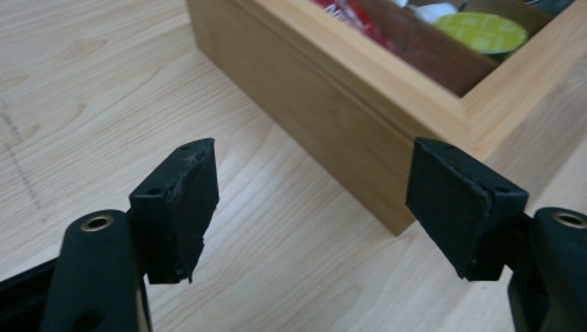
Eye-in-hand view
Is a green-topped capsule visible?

Yes.

